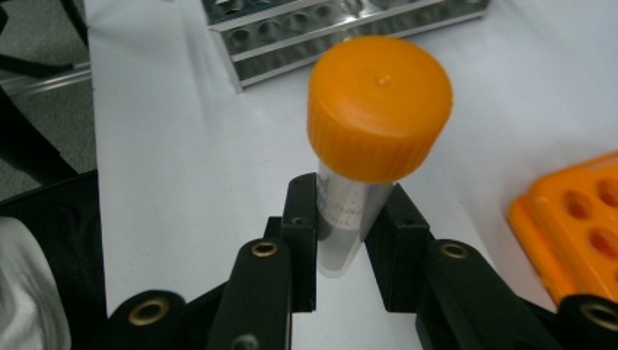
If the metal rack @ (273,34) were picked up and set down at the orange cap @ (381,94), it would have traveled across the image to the right.
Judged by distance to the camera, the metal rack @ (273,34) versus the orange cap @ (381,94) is farther.
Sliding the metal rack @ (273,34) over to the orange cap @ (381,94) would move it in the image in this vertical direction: down.
